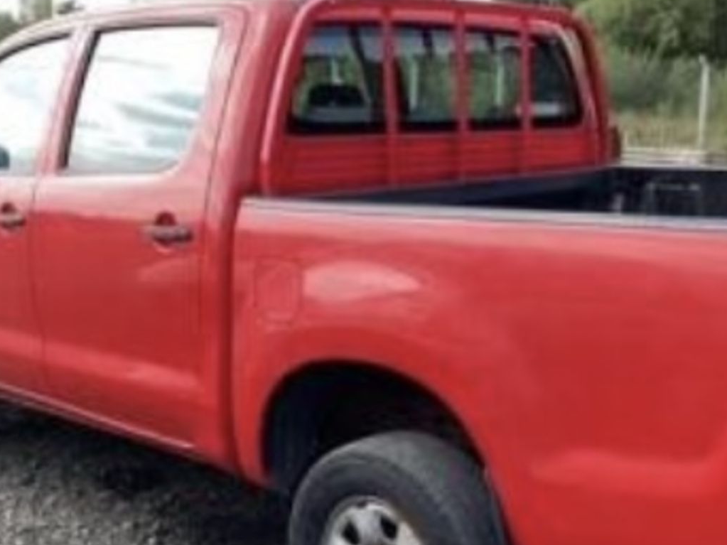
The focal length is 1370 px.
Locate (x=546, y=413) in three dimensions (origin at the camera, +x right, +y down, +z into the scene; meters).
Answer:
(0.41, 0.32, 3.06)

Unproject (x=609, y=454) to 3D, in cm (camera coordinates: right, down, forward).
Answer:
(54, 40, 297)

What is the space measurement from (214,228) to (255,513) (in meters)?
1.53

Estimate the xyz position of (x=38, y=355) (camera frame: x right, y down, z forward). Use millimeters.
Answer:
(-1095, 280, 4712)

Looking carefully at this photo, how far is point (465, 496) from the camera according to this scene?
130 inches

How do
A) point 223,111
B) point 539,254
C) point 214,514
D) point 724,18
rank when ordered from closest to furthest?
point 539,254 < point 223,111 < point 214,514 < point 724,18

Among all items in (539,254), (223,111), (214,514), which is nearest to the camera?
(539,254)

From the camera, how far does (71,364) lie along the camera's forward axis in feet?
14.9

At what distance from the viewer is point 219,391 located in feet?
12.9

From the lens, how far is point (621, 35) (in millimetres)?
46866

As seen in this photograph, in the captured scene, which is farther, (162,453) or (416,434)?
(162,453)

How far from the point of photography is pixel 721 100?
73.7 feet

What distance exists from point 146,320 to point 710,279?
1951 mm

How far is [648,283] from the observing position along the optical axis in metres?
2.83

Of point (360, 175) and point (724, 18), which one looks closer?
point (360, 175)

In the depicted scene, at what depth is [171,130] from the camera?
4162mm

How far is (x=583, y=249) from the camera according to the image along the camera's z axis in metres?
2.94

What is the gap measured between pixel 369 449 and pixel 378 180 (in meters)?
1.11

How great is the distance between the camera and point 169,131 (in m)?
4.17

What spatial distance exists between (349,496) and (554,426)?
2.41ft

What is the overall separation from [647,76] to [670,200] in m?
19.6

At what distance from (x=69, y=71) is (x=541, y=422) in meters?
2.34

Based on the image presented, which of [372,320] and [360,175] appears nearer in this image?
[372,320]
